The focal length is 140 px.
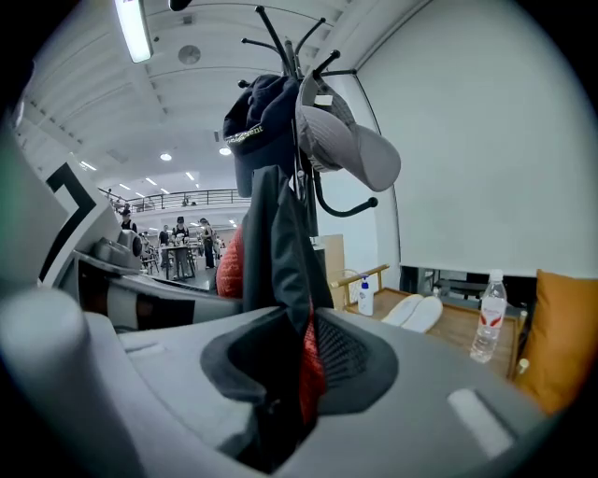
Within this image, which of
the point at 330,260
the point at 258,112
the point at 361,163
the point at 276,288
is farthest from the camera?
the point at 330,260

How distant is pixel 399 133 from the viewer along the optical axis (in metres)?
0.708

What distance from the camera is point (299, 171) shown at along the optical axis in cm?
22.6

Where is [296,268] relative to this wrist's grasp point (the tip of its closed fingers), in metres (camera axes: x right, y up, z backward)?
(0.005, 0.031, 0.003)

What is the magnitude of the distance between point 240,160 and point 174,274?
152.19 inches

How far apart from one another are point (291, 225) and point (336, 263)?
45.56 inches

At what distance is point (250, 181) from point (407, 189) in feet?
3.161

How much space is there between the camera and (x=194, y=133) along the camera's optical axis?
302.6 cm

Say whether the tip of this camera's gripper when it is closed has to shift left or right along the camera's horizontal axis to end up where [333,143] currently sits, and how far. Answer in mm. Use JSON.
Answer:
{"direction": "right", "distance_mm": 46}

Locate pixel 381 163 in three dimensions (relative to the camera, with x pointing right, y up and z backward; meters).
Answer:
(0.123, 0.112, -0.180)

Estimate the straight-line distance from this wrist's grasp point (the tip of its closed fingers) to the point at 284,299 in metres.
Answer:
0.011

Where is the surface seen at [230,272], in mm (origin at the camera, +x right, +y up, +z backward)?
(-54, -27, -103)

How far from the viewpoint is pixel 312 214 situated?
0.241 metres

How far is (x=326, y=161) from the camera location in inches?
7.79

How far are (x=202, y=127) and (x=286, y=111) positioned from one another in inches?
196.27

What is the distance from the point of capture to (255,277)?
0.104 metres

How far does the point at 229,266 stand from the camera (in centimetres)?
10.4

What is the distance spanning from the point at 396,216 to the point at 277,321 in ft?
3.410

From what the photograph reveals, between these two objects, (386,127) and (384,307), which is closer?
(384,307)

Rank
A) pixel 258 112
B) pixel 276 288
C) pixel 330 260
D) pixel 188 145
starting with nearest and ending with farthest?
pixel 276 288 → pixel 258 112 → pixel 330 260 → pixel 188 145

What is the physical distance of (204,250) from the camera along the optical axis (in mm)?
3939

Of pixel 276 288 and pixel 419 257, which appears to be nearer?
pixel 276 288

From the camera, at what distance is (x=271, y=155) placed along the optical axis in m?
0.210

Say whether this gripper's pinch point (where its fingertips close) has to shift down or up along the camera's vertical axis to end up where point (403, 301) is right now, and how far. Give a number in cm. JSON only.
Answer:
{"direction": "down", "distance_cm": 22.0}

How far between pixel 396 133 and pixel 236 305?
1.232 metres

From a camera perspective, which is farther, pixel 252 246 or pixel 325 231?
pixel 325 231

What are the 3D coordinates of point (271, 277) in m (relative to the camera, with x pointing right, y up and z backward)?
(-0.022, -0.031, -0.107)
